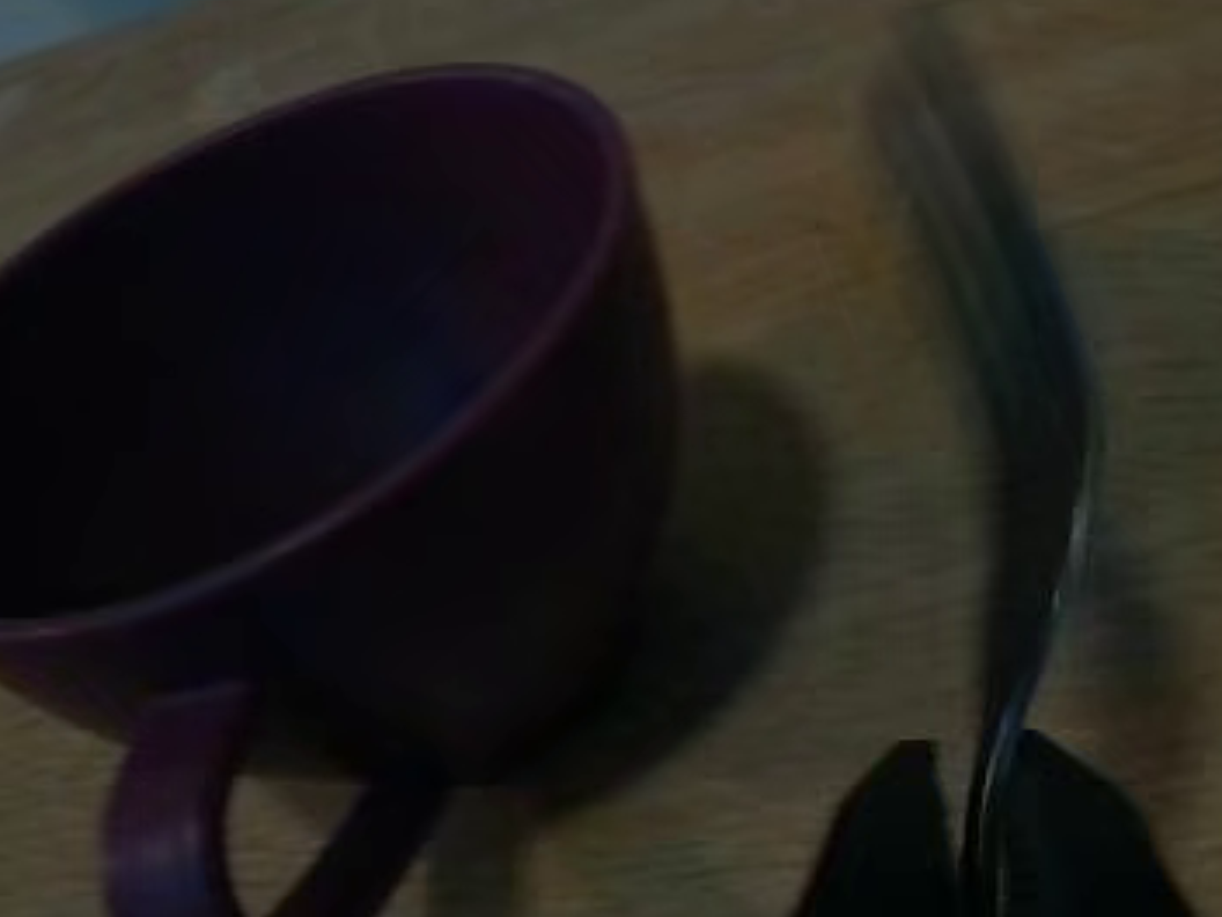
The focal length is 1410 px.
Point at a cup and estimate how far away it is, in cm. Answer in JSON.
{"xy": [317, 342], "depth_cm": 20.7}
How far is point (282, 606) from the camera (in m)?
0.136
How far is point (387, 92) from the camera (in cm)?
19.1
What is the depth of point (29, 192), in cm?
39.6
